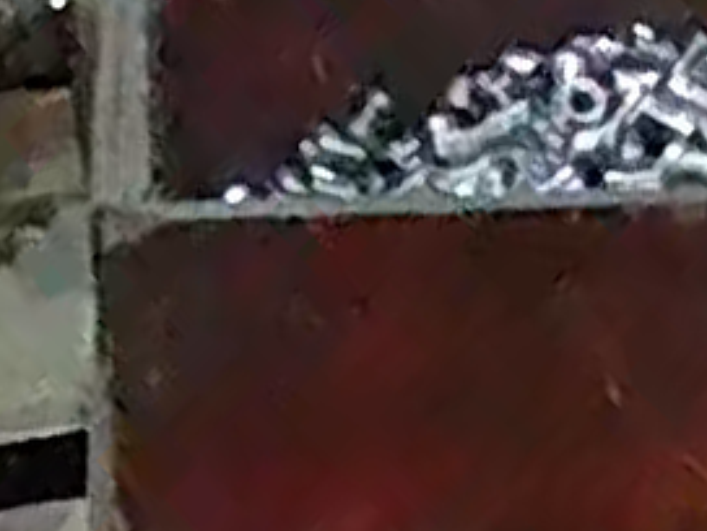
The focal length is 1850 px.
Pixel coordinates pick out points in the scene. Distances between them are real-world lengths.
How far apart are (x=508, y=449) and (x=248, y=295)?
11.2 centimetres

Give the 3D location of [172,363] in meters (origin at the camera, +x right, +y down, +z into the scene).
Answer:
(-0.059, 0.032, 0.612)

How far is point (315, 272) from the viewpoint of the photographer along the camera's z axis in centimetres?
60.4

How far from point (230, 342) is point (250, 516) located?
0.07 m

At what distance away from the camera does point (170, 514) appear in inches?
24.97

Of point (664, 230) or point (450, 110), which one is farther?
point (450, 110)

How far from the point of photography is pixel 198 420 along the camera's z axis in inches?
24.49

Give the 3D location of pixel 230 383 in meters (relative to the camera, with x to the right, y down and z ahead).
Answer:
(-0.041, 0.039, 0.619)

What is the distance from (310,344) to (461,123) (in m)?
0.20

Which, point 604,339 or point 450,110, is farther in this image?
point 450,110

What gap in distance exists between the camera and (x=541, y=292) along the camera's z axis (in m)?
0.61

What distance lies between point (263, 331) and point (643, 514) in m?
0.16

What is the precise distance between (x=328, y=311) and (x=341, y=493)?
73mm

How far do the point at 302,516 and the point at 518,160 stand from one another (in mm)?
184

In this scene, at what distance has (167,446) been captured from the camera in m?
0.62

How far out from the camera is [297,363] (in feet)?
2.03

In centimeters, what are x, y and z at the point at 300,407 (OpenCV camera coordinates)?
(-1.8, 4.8, 62.7)

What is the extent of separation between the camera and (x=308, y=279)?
0.60m

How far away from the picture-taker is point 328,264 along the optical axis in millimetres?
603

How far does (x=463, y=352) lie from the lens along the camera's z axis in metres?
0.62
